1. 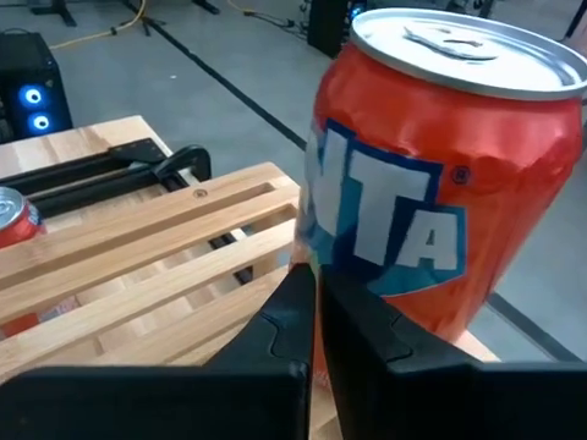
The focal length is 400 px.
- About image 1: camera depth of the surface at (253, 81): 2828mm
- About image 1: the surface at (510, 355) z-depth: 1337mm
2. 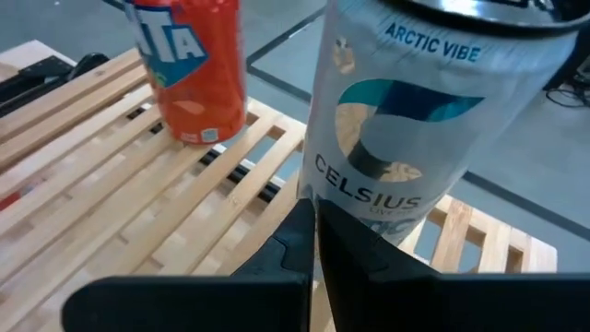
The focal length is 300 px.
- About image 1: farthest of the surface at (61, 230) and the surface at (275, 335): the surface at (61, 230)
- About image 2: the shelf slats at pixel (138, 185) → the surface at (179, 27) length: 114mm
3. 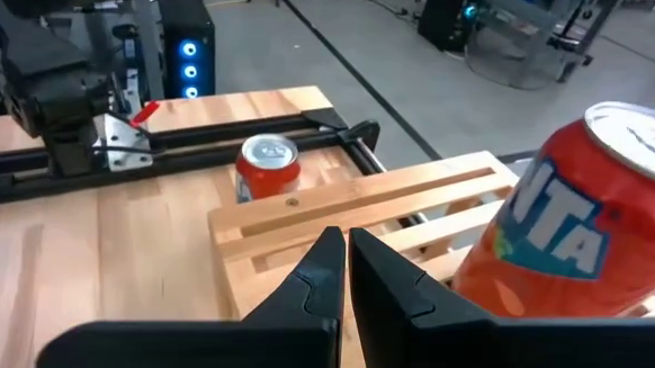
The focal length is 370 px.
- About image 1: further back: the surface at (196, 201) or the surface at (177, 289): the surface at (196, 201)
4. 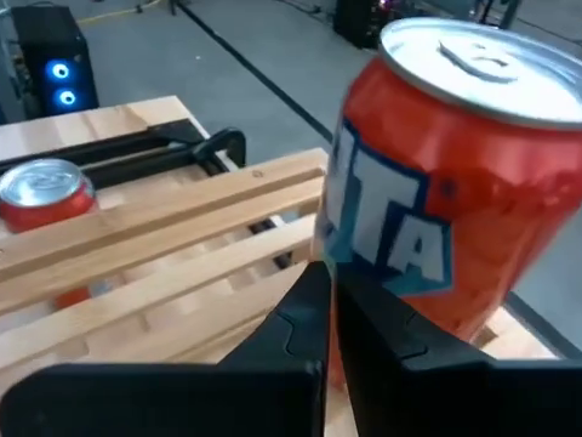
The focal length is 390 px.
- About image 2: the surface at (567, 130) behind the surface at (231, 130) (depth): 1533mm
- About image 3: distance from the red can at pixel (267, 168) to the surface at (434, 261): 182mm
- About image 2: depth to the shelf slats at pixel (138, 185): 207mm
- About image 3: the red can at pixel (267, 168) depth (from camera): 350mm
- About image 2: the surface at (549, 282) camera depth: 34mm
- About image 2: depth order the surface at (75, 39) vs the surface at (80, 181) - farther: the surface at (75, 39)
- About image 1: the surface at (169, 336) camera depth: 163mm
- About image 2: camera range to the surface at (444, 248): 195mm
